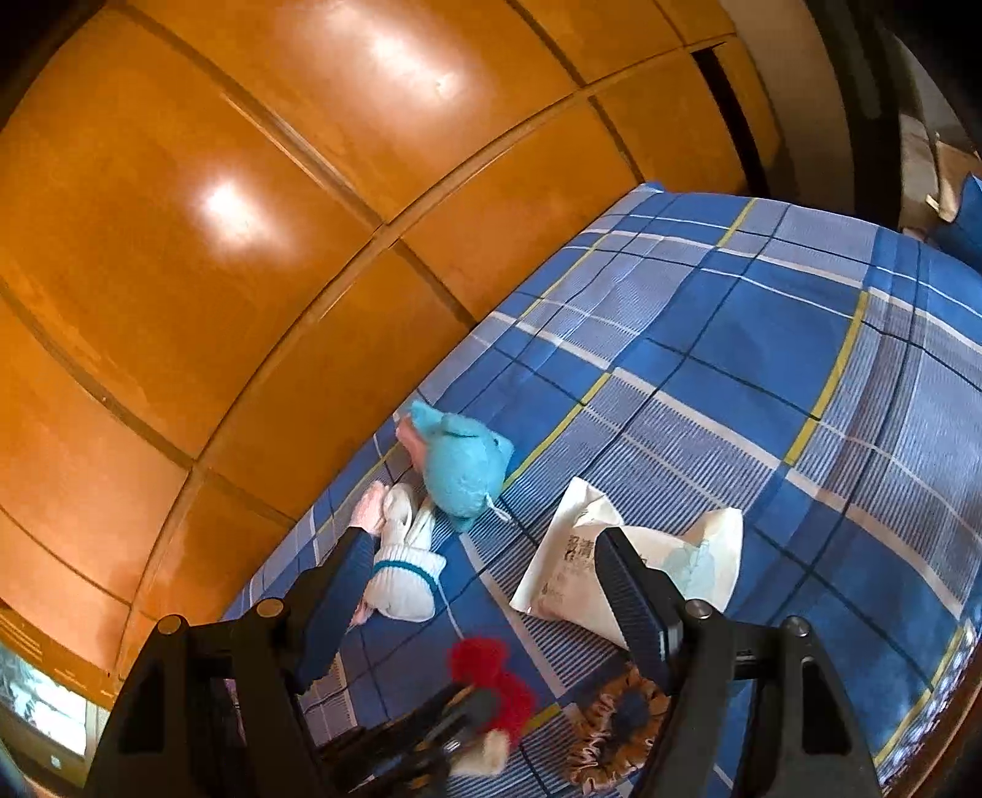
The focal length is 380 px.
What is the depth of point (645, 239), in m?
0.349
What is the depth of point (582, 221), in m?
0.475
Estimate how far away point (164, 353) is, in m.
0.320
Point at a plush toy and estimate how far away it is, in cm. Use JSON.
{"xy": [465, 469], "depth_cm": 24.4}
